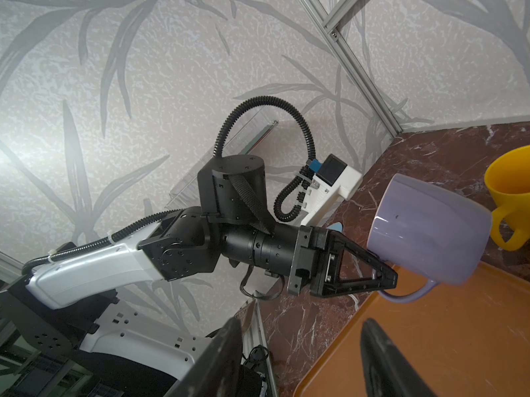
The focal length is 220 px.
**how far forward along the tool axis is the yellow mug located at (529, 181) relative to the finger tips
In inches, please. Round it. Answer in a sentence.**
The forward offset of the yellow mug located at (529, 181) from the gripper's fingertips along the gripper's pointing direction is 9 in.

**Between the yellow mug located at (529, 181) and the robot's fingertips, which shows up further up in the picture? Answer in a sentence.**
The yellow mug located at (529, 181) is further up in the picture.

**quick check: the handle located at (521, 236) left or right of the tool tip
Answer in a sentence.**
With respect to the fingers, the handle located at (521, 236) is located on the right.

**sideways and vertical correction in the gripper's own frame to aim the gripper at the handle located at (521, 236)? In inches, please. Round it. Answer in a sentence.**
To line the gripper up with the handle located at (521, 236) in its own frame, it should move 12 in right and 3 in down.

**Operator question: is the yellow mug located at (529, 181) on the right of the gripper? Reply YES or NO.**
YES

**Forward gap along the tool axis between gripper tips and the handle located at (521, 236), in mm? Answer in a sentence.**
Counting only the direction the gripper points, the handle located at (521, 236) is ahead of the jaw tips by 181 mm.

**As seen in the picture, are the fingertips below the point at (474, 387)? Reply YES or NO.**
NO.

